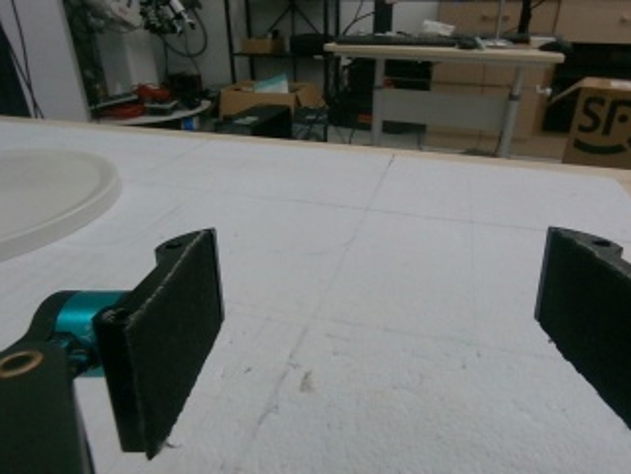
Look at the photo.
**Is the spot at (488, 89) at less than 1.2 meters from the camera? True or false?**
False

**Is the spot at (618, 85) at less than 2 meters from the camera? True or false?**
True

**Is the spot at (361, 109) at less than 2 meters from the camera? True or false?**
False

